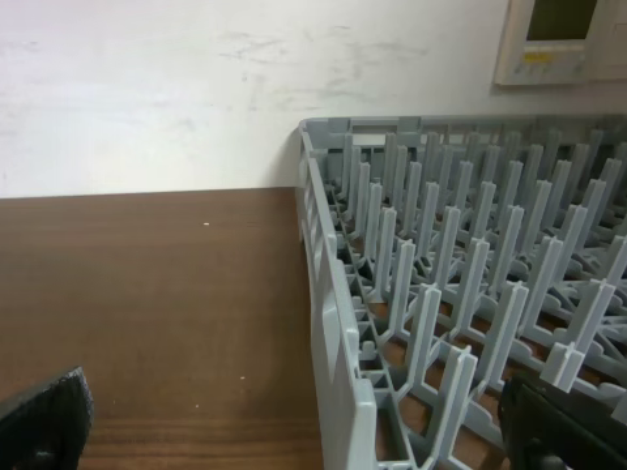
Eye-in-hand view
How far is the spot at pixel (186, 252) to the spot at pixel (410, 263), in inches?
10.3 in
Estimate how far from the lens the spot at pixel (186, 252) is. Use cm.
46.5 cm
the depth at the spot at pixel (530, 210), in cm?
45.2 cm
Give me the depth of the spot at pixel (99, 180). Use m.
0.585 m
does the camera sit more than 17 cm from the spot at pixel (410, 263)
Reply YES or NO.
YES
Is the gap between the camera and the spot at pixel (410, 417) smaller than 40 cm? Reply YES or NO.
YES
